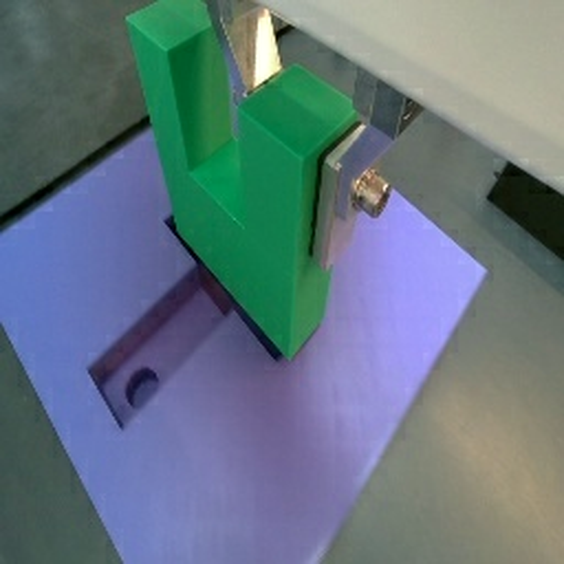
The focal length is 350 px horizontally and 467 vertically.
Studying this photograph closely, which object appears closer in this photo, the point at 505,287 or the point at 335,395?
the point at 335,395

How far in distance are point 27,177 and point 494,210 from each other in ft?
1.361

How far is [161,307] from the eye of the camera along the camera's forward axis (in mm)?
208

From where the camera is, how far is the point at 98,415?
17.4 centimetres

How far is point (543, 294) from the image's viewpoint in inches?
11.12

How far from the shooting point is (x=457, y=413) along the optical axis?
238 mm

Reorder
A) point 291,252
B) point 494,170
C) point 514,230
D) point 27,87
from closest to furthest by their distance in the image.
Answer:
point 291,252 < point 27,87 < point 514,230 < point 494,170

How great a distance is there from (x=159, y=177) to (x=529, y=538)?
0.965ft

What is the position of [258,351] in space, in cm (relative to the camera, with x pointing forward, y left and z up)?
(19.3, 0.9, -2.8)

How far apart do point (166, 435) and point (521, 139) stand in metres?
0.167

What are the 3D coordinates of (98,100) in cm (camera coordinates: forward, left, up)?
(31.2, 16.2, 12.6)

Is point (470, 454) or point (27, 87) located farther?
point (27, 87)

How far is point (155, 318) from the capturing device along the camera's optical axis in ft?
0.685

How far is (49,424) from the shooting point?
0.734 ft

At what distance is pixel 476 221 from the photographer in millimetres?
312

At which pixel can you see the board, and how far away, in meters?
[375,419], 0.180 meters

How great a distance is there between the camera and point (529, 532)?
8.26 inches

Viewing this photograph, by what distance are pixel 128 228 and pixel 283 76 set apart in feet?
0.462
